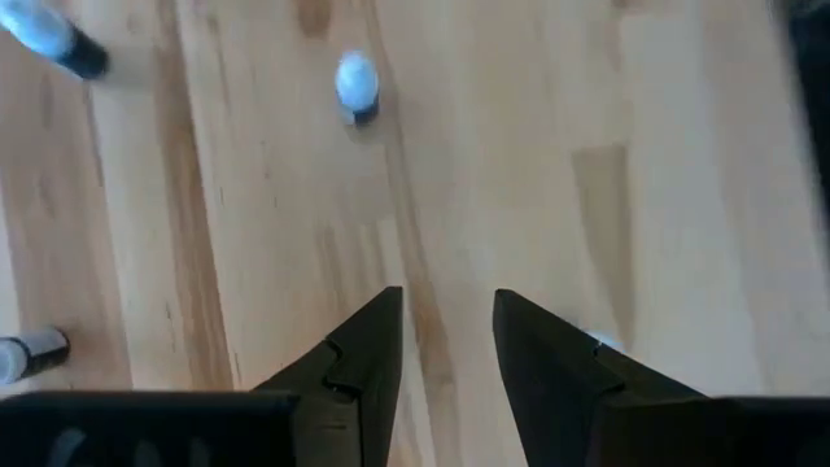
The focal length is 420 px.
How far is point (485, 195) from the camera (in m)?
0.22
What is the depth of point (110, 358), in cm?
19.4
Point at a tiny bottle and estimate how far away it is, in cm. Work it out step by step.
Location: (35, 350)
Edge pixels: (27, 333), (36, 372)
Apparent size = √((36 − 27)² + (372 − 333)²) = 40 px
Physical size ≈ 1.7 cm
Depth = focal length × physical size / apparent size = 420 × 1.7 / 40 = 17.9 cm
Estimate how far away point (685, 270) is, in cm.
22.9
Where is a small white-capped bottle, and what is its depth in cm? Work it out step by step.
Location: (355, 79)
Edge pixels: (336, 88), (379, 88)
Apparent size = 379 − 336 = 43 px
Physical size ≈ 1.9 cm
Depth = focal length × physical size / apparent size = 420 × 1.9 / 43 = 18.6 cm
